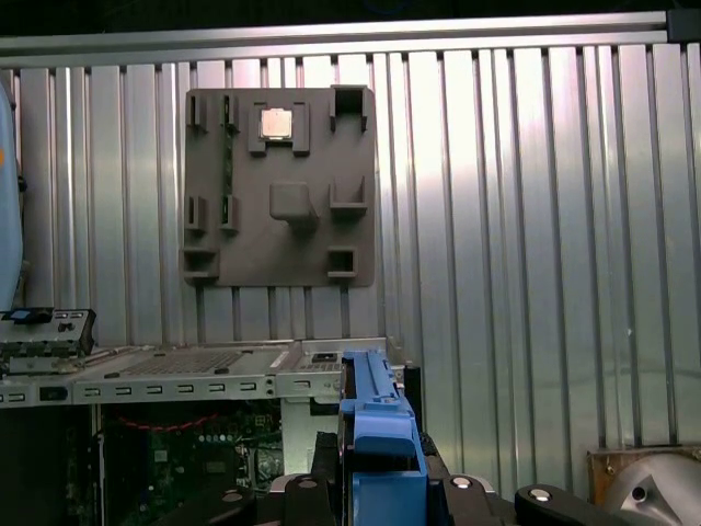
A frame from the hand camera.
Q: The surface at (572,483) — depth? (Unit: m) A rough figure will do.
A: about 0.47 m
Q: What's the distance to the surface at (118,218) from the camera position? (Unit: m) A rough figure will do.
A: about 0.48 m
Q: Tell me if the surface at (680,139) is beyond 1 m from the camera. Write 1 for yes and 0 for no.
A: 0
